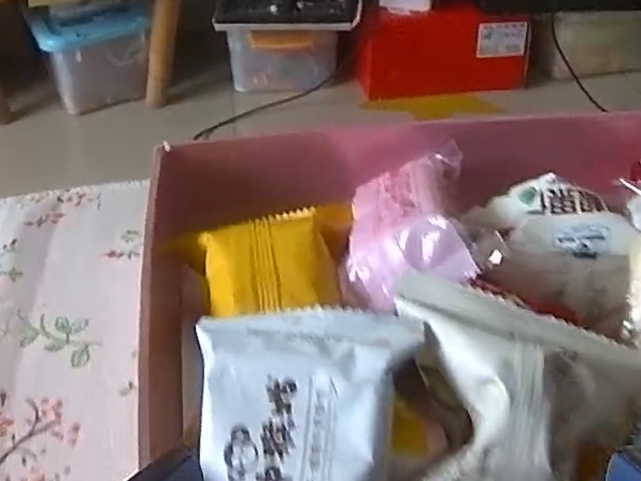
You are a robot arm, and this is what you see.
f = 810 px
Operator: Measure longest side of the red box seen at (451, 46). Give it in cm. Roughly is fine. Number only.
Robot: 24
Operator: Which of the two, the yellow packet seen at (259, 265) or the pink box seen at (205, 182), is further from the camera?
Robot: pink box
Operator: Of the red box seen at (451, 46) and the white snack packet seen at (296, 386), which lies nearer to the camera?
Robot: white snack packet
